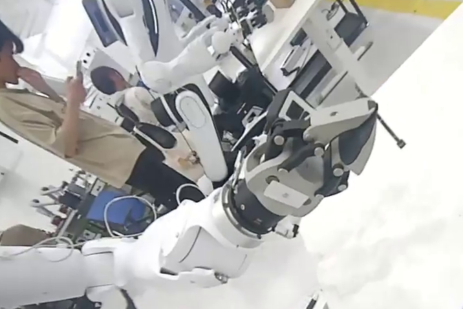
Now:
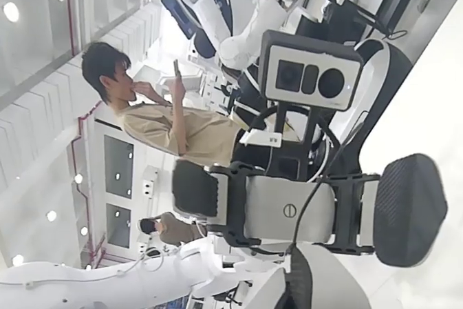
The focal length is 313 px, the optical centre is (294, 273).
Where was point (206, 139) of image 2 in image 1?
[101, 148]
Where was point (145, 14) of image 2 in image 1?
[29, 4]
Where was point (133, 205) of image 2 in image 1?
out of view
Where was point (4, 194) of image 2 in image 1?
out of view
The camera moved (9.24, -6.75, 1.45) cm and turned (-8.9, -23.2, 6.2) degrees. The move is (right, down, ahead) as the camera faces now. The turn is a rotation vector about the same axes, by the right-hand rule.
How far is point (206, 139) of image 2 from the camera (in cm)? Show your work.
Same point in image 1: (101, 148)
Lens distortion: too large to triangulate
Depth ≈ 162.3 cm
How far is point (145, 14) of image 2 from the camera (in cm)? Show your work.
Same point in image 1: (29, 4)
Lens distortion: too large to triangulate
Depth ≈ 529.5 cm
